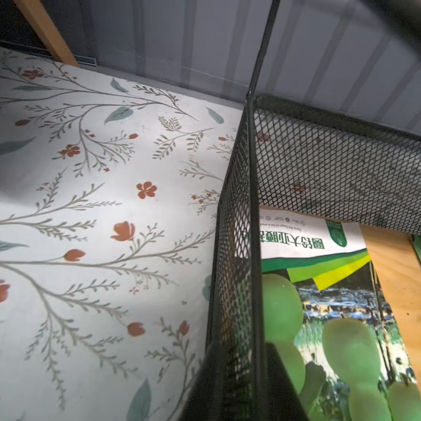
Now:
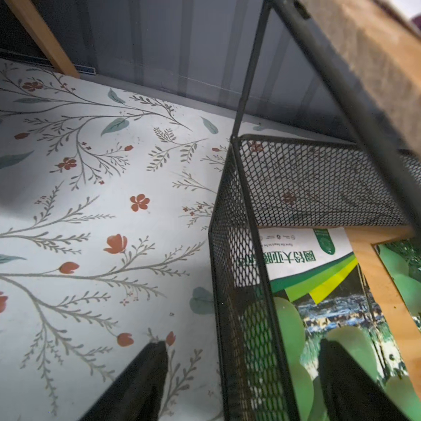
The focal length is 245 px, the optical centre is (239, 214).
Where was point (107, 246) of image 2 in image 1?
[114, 233]
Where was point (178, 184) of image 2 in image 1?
[185, 172]
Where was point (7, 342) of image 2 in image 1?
[9, 333]
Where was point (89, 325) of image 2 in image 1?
[97, 314]
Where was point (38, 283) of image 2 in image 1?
[42, 270]
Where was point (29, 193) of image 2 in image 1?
[31, 179]
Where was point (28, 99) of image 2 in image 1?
[28, 87]
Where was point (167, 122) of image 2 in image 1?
[171, 111]
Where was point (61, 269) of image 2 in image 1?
[66, 256]
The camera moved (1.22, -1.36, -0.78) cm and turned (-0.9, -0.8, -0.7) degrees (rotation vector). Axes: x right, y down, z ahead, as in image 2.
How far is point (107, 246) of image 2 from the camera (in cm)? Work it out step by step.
Same point in image 1: (114, 233)
Lens distortion: small
Without the rotation = (114, 233) rotated by (0.9, 0.8, 0.7) degrees = (118, 228)
Parallax in y = 228 − 246 = -18 px
Pixels from centre = 228 − 214 = 14 px
Depth = (focal length × move down − pixels from centre × move ahead) ÷ parallax = (245 × (-1.36) − 14 × (-0.78)) ÷ (-18) = (-333.2 − (-10.92)) ÷ (-18) = -322.28 ÷ (-18) = 17.9 cm
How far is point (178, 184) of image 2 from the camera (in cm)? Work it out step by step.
Same point in image 1: (185, 172)
Lens distortion: small
Without the rotation = (185, 172) rotated by (0.9, 0.8, 0.7) degrees = (189, 168)
Parallax in y = 168 − 184 = -16 px
Pixels from centre = 168 − 214 = -46 px
Depth = (focal length × move down − pixels from centre × move ahead) ÷ parallax = (245 × (-1.36) − (-46) × (-0.78)) ÷ (-16) = (-333.2 − 35.88) ÷ (-16) = -369.08 ÷ (-16) = 23.1 cm
